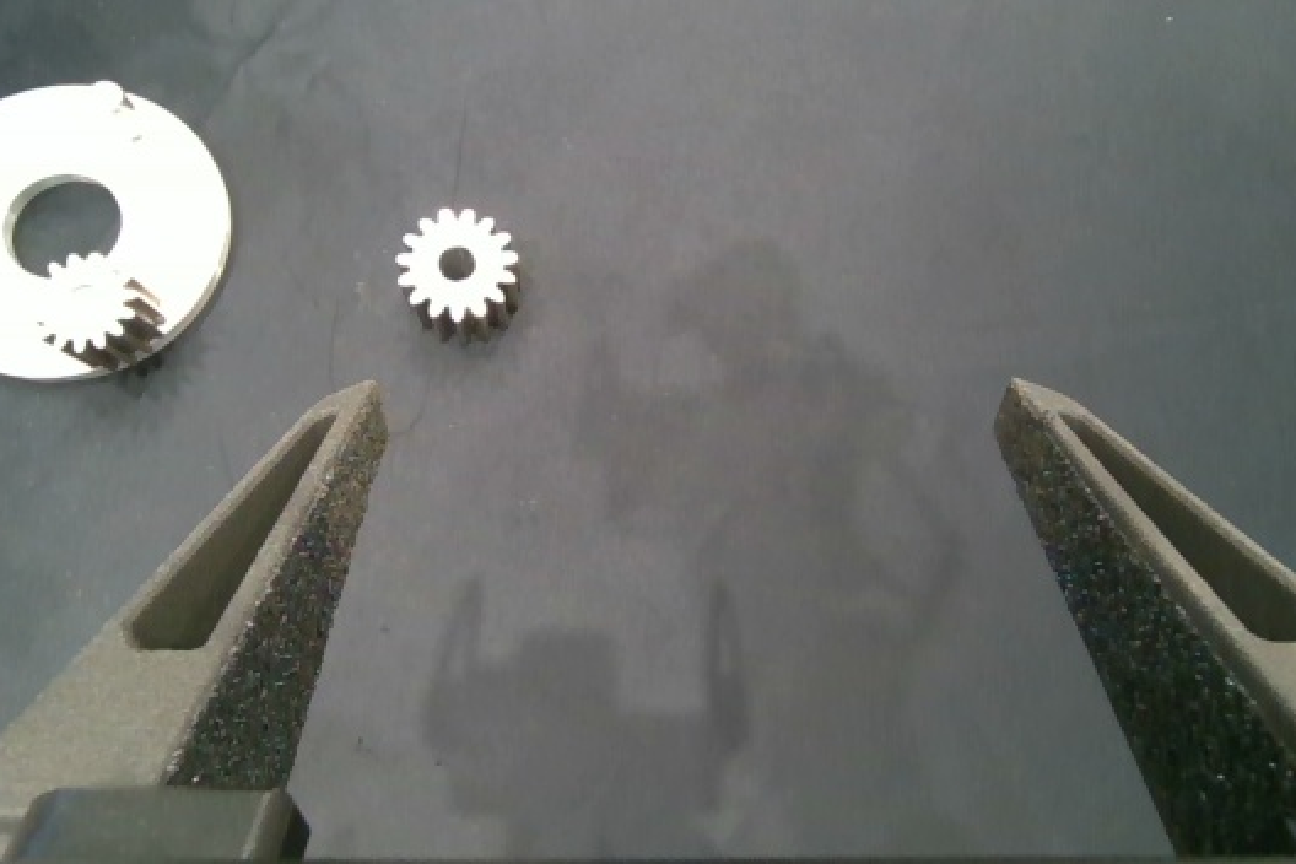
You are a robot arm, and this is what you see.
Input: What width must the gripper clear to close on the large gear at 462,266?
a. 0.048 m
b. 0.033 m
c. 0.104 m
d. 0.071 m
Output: a
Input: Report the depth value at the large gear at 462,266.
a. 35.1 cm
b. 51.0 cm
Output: a
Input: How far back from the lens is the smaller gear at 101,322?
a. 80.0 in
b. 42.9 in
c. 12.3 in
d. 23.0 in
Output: c
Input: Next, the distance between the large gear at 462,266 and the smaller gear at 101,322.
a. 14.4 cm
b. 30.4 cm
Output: a
